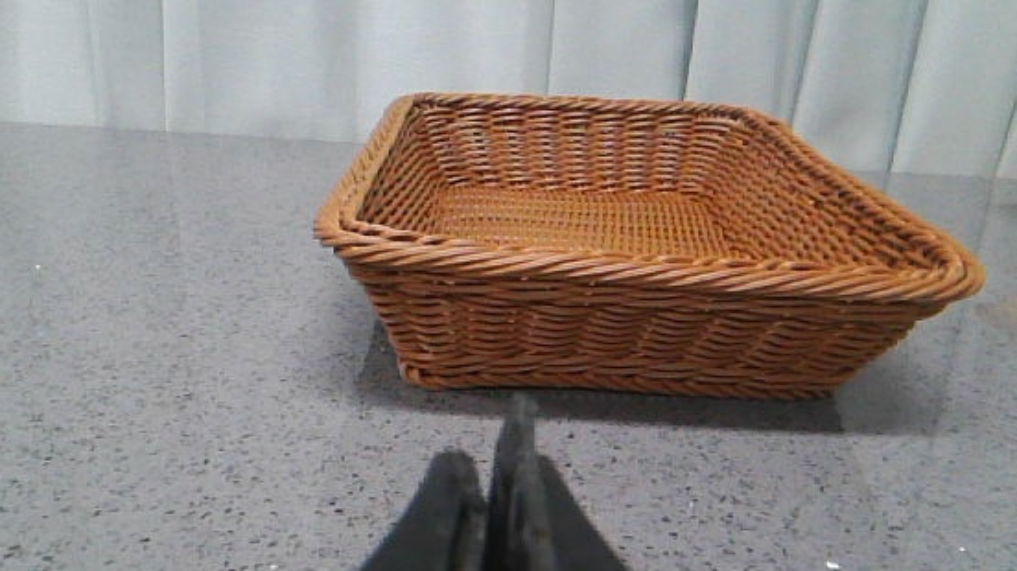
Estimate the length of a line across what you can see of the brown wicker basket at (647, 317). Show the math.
Physical size ≈ 23.6 cm
Edges: (319, 237), (971, 254)
Size in pixels = √((971 − 319)² + (254 − 237)²) = 652 px
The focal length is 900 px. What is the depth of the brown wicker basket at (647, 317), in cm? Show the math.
Distance = focal length × physical size / size in pixels = 900 × 23.6 / 652 = 32.6 cm
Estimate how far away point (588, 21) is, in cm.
73.6
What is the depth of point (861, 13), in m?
0.748
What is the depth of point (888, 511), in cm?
29.3
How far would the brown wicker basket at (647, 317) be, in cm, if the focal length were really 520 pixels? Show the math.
Distance = focal length × physical size / size in pixels = 520 × 23.6 / 652 = 18.8 cm
